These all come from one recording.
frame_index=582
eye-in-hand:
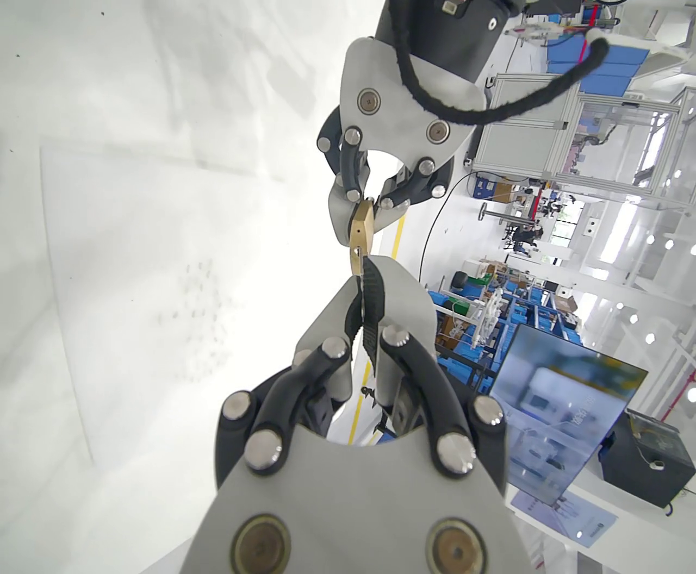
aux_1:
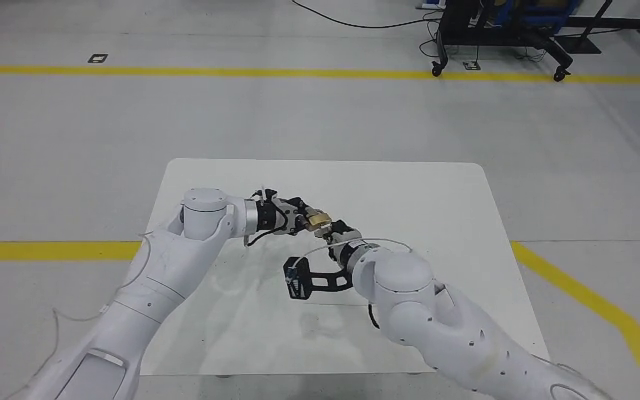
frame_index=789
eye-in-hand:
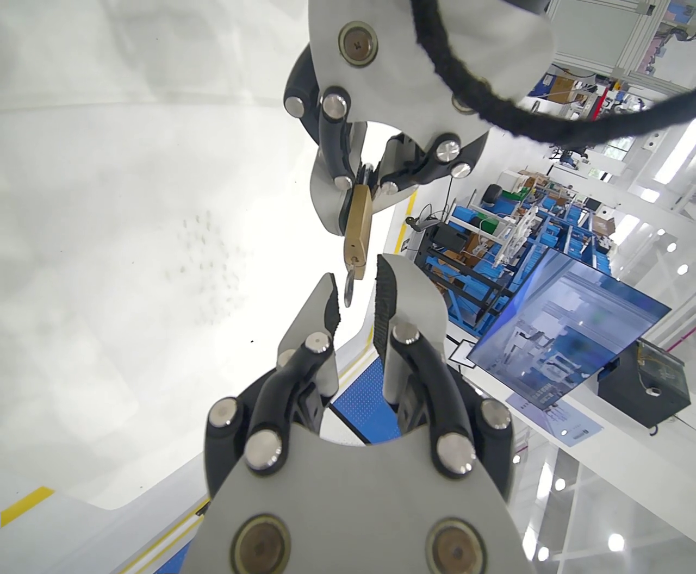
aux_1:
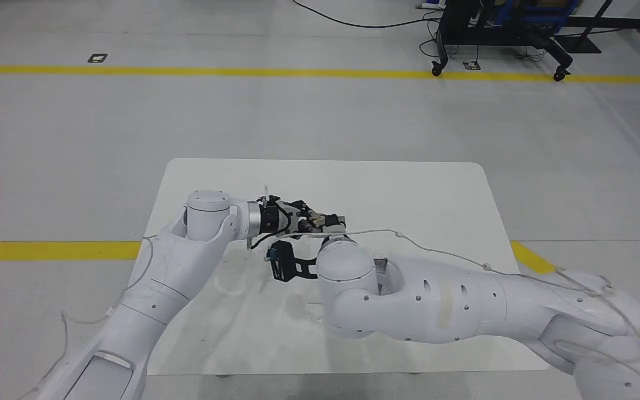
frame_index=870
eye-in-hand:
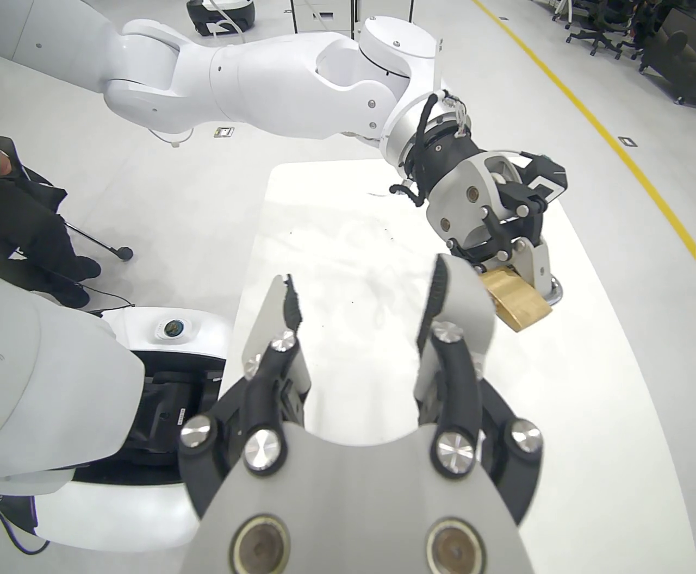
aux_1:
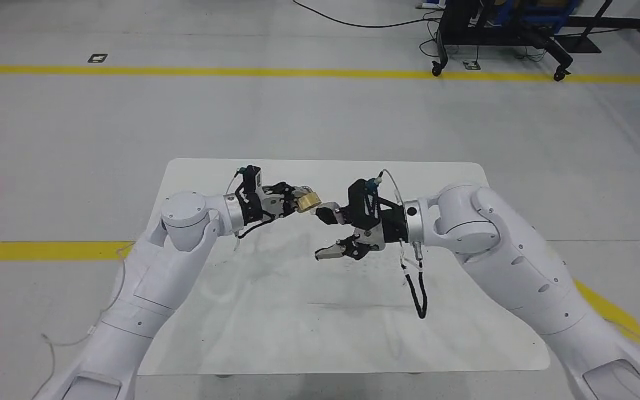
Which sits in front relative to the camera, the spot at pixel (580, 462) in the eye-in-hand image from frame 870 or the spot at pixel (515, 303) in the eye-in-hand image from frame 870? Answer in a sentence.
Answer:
The spot at pixel (515, 303) in the eye-in-hand image from frame 870 is closest.
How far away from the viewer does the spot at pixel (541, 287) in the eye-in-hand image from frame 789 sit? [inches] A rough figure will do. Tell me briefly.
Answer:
Approximately 72 inches.
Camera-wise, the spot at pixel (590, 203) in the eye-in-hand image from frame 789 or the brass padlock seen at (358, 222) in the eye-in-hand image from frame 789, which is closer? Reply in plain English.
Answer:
Closer: the brass padlock seen at (358, 222) in the eye-in-hand image from frame 789
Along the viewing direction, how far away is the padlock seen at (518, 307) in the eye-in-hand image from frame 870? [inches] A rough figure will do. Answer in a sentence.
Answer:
It's roughly 7 inches from the lens.
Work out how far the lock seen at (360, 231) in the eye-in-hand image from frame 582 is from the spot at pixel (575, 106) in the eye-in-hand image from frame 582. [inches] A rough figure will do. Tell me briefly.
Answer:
roughly 136 inches
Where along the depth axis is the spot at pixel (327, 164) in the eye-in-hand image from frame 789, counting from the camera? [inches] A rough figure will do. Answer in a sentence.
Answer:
I'd estimate 4 inches.
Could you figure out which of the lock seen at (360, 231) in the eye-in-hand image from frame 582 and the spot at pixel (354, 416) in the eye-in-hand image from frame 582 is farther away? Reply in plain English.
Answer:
The spot at pixel (354, 416) in the eye-in-hand image from frame 582.
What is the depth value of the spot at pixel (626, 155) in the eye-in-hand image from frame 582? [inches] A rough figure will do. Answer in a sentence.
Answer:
I'd estimate 91 inches.
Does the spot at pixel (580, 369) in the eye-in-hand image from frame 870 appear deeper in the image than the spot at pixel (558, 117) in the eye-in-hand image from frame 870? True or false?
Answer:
False
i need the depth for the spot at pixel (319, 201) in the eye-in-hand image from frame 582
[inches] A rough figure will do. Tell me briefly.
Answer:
Approximately 14 inches.
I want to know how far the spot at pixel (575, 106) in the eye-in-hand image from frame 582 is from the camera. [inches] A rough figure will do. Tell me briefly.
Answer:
Around 93 inches.
